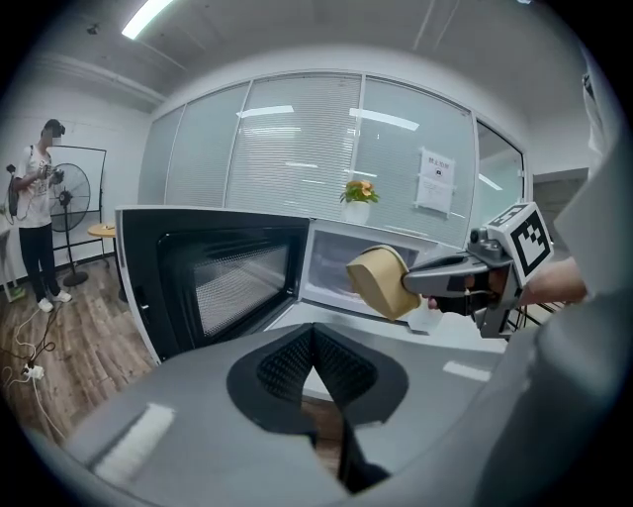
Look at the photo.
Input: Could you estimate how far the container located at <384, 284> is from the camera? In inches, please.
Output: 7 inches
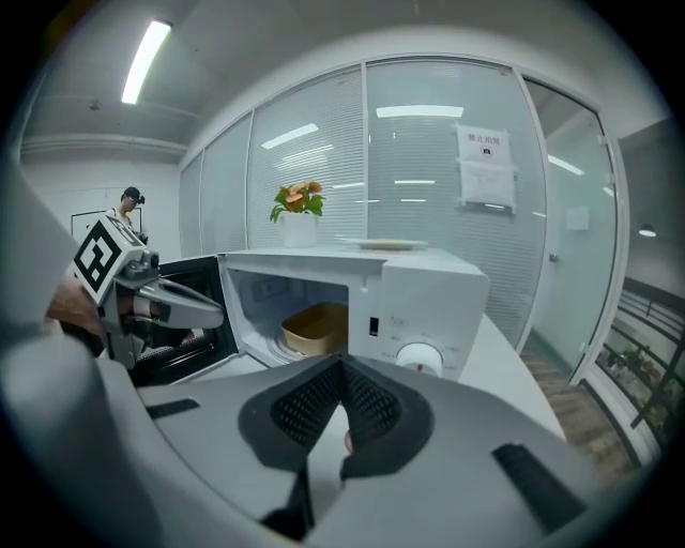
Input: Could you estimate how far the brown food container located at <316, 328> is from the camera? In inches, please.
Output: 15 inches
